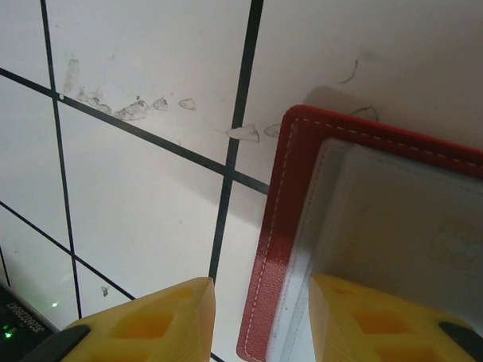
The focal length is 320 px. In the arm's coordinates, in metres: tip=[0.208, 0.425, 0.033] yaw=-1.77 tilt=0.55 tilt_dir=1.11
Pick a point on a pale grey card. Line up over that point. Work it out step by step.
Pale grey card: pixel (414, 221)
Going straight down, the gripper lands at: (280, 270)
Error right in the picture ≈ 0.036 m
Error up in the picture ≈ 0.028 m
Picture right, in the arm's axes = (cos(yaw), sin(yaw)) = (cos(-1.77), sin(-1.77)) = (-0.198, -0.980)
Picture up, in the arm's axes = (-sin(yaw), cos(yaw)) = (0.980, -0.198)
Move = error right * picture right + error up * picture up = 0.036 * (-0.198, -0.980) + 0.028 * (0.980, -0.198) = (0.020, -0.041) m
Target = tip + move = (0.208, 0.425) + (0.020, -0.041) = (0.228, 0.384) m
Distance to move = sqrt(0.020^2 + (-0.041)^2) = 0.046 m
Lined up before moving (within 0.02 m)? 0.046 >= 0.02, so no
